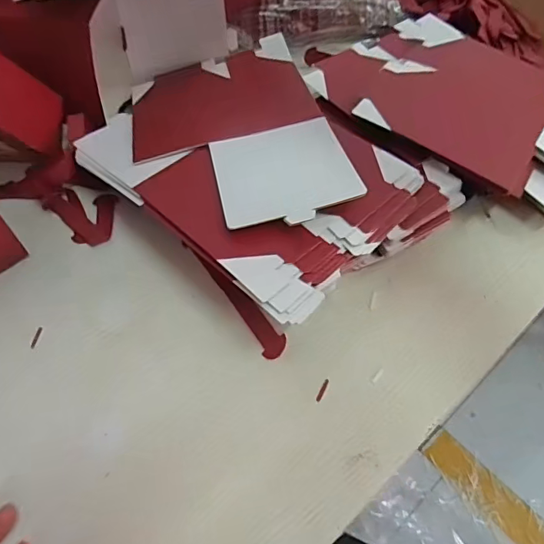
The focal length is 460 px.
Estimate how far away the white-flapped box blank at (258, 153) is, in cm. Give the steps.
Edges: (137, 160), (306, 85)
Physical span ≈ 15.8 cm
Apparent span = √((306 − 137)² + (160 − 85)²) = 185 px
Distance from the camera = focal length × physical span ÷ apparent span = 460 × 15.8 ÷ 185 = 39.3 cm
